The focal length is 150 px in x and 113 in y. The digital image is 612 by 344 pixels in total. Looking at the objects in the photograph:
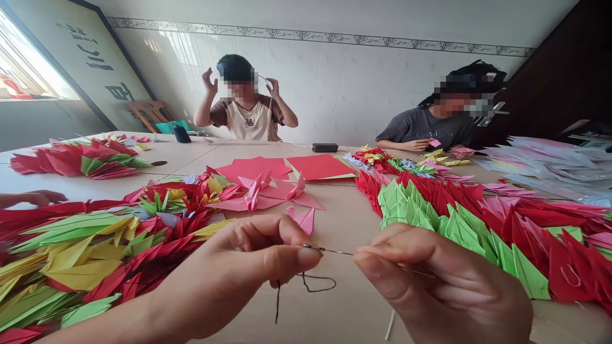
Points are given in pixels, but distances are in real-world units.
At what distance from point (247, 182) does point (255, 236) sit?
0.372 metres

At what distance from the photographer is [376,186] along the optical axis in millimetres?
461

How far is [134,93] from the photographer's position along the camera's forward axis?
4.659ft

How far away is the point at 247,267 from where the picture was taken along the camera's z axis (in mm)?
82

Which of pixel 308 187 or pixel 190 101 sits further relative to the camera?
pixel 190 101

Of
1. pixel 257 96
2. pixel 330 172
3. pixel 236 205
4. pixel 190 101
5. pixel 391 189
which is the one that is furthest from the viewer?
pixel 190 101

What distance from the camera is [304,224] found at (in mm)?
303

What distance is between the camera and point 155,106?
159.4 cm

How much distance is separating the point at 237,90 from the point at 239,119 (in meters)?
0.218

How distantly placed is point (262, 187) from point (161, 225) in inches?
9.05

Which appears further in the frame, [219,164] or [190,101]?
[190,101]

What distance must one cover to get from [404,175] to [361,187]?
0.190 meters

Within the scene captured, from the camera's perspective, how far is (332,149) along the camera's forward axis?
810 mm

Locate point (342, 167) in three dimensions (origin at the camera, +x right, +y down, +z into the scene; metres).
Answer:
(0.169, -0.031, 0.621)

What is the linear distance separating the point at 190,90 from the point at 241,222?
252.4 cm

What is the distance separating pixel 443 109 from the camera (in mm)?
818

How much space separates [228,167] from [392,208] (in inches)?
22.67

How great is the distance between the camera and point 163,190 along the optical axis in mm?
366

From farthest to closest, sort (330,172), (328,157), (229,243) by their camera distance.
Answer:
1. (328,157)
2. (330,172)
3. (229,243)

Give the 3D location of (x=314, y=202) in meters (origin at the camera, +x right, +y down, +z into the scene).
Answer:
(0.038, 0.108, 0.417)

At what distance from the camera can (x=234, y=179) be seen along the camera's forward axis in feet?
1.661

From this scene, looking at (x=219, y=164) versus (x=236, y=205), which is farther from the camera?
(x=219, y=164)

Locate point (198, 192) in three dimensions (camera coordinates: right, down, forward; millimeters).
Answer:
(-274, 71, 401)
